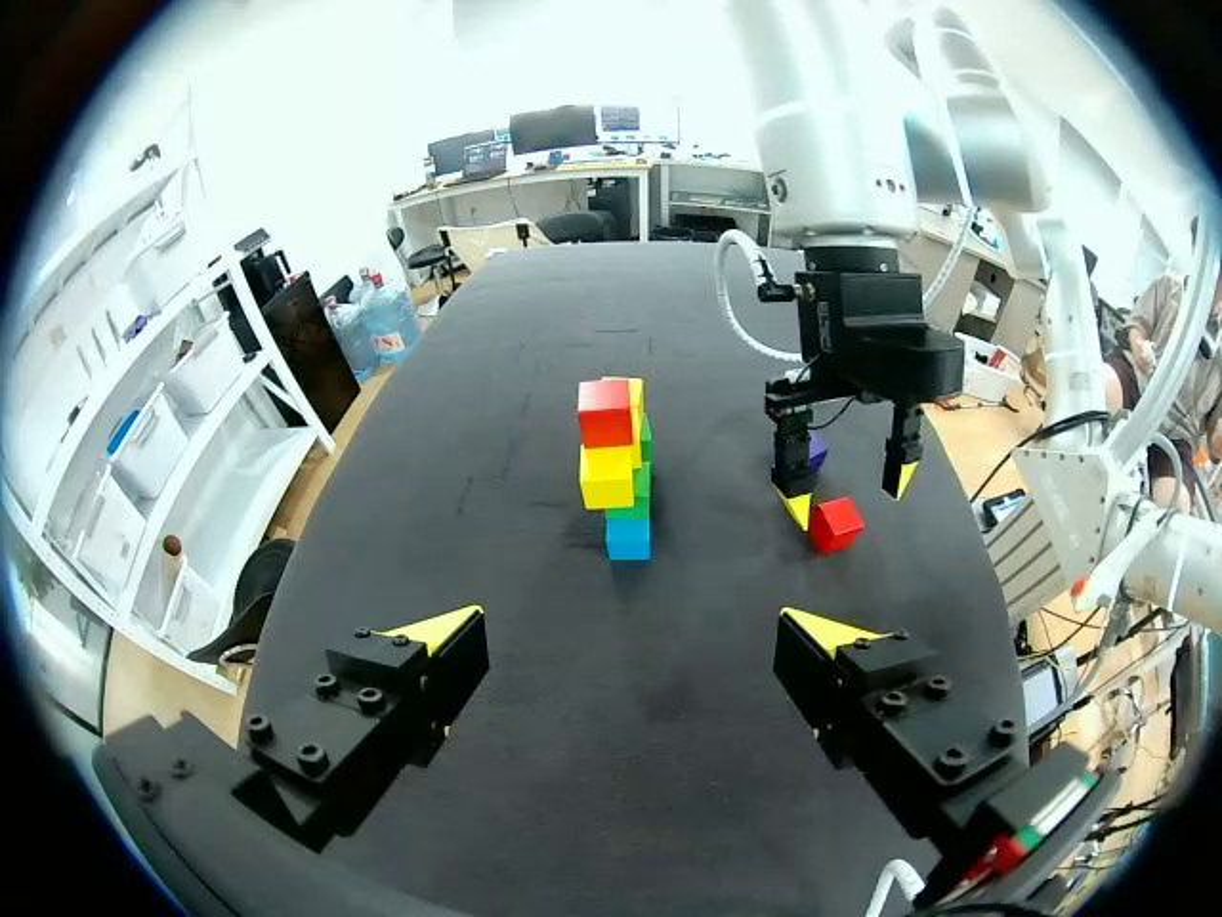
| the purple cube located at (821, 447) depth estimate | 31.8 cm. |
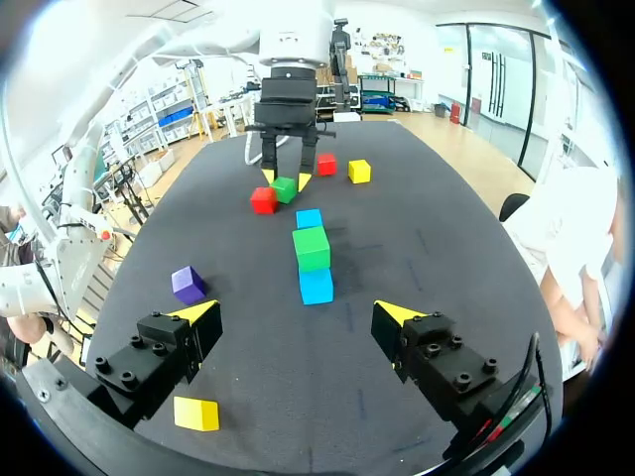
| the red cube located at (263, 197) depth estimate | 30.3 cm. |
